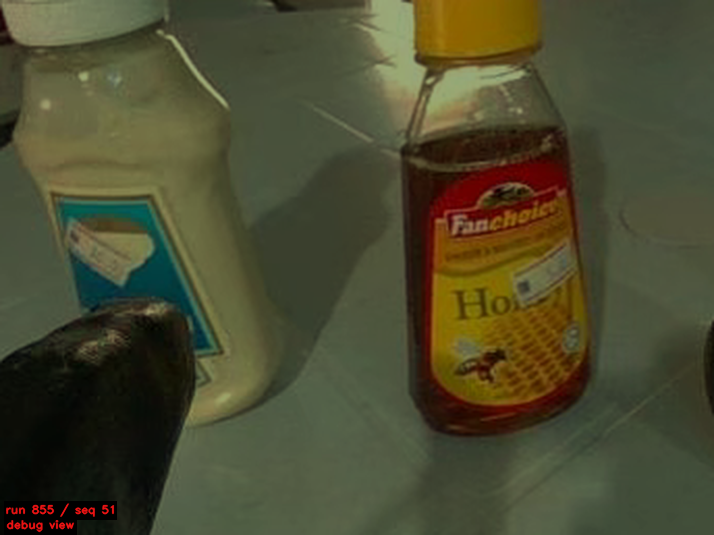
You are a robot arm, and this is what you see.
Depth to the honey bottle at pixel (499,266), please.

22.5 centimeters

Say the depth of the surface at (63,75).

22.1 centimeters

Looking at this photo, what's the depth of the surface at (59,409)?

7.3 centimeters

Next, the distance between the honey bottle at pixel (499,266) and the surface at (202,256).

8.5 centimeters

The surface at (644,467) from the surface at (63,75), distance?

18.8 centimeters

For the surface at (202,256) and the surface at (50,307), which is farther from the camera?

The surface at (50,307)

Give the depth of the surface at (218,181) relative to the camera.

24.5 centimeters

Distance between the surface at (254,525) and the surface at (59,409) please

17.5 centimeters

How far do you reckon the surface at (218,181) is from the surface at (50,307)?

15.0 centimeters

